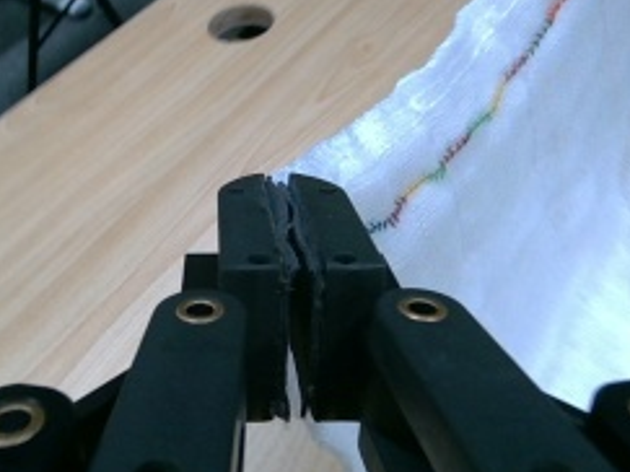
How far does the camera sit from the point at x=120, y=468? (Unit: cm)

5 centimetres

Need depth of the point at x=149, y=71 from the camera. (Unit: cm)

38 centimetres

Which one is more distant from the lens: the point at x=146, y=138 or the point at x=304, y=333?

the point at x=146, y=138

